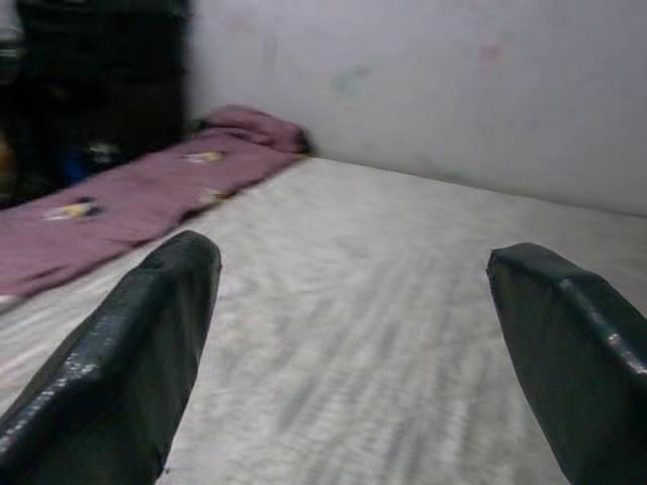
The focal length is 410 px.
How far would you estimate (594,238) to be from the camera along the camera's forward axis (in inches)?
39.69

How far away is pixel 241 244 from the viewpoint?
93.8 centimetres

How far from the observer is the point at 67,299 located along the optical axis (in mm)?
759

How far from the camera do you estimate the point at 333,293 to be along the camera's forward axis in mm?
785

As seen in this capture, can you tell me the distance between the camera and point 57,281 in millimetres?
790

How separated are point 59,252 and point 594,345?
99.8cm

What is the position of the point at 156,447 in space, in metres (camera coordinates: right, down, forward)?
(-0.028, 0.035, 0.069)

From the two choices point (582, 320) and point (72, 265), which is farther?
point (72, 265)

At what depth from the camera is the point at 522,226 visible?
1055mm

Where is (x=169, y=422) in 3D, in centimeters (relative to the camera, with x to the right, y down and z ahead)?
(-2.8, 3.3, 7.4)

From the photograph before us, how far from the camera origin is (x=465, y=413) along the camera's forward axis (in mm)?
559

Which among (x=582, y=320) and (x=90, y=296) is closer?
(x=582, y=320)

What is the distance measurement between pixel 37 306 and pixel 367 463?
24.95 inches

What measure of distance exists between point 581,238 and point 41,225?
129.9 cm

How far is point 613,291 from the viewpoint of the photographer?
7.1 cm

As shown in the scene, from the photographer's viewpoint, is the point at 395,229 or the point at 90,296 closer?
the point at 90,296

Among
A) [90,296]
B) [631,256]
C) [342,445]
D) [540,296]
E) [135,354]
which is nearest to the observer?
[135,354]

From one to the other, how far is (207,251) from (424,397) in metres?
0.560

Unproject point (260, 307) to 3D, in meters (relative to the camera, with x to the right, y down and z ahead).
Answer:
(-0.113, 0.122, 0.745)

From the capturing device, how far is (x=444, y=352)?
2.160 feet

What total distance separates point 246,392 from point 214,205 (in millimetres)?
649

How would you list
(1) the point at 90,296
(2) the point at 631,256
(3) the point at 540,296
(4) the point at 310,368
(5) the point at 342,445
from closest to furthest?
(3) the point at 540,296, (5) the point at 342,445, (4) the point at 310,368, (1) the point at 90,296, (2) the point at 631,256

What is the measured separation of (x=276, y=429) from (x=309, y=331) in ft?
0.624
